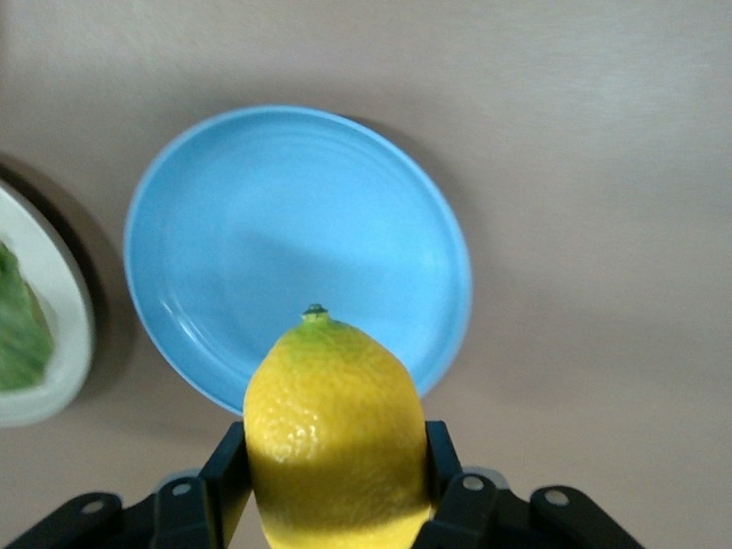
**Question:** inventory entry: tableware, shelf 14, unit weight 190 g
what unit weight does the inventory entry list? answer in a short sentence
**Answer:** the listed unit weight is 190 g.

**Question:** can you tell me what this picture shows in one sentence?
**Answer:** a black gripper is holding a yellow lemon in front of a blue plate, with part of a white dish holding something green and leafy off to the left.

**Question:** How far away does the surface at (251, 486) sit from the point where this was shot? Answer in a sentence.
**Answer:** The camera is 0.150 m from the surface at (251, 486).

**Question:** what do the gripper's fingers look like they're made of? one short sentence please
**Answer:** they look like black plastic with metal screws.

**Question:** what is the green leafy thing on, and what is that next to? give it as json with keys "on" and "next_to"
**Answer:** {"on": "white dish", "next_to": "blue plate"}

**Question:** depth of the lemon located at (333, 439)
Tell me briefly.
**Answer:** Roughly 0.118 m.

